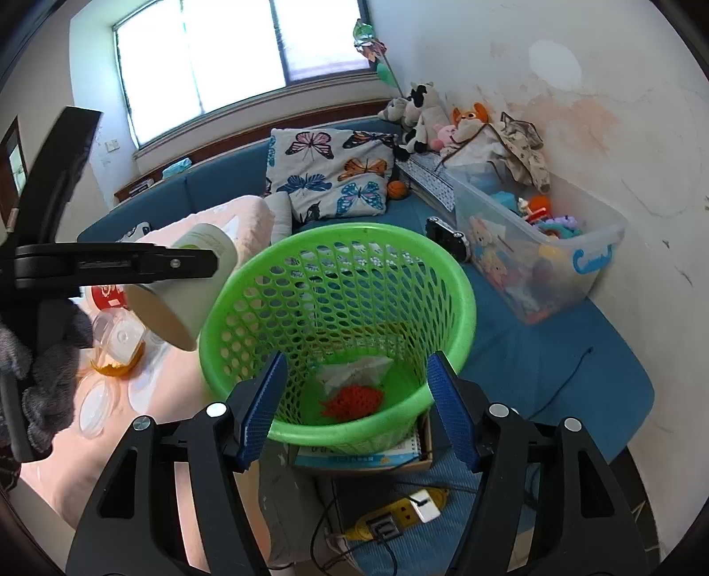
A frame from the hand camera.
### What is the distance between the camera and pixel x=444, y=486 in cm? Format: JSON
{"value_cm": 32.8}

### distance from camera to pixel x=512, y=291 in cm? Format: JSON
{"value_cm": 54.9}

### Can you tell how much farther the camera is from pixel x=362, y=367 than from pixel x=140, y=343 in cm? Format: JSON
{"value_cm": 19.6}

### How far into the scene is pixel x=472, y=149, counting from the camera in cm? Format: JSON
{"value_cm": 76.6}

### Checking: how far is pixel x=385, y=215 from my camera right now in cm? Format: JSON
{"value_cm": 105.8}

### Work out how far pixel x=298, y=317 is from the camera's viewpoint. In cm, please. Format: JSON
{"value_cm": 39.0}

